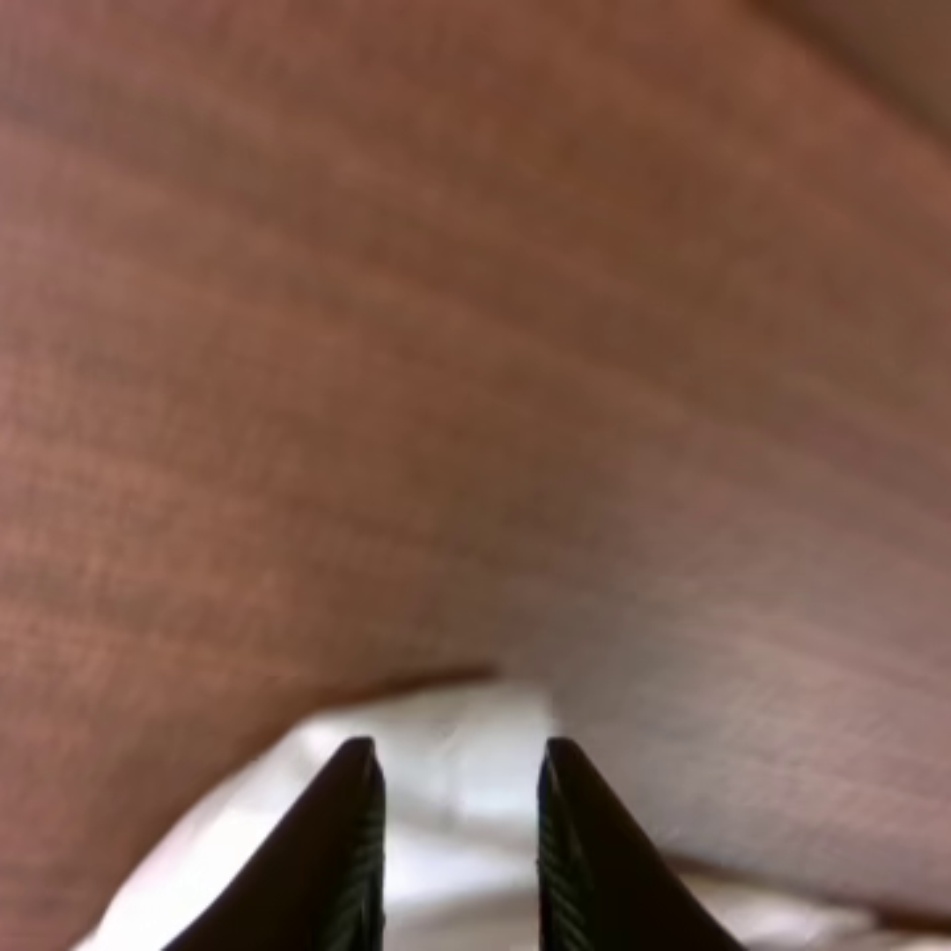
The cloth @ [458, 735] lies ahead of the gripper tips, along the gripper axis, by 5.5 centimeters.
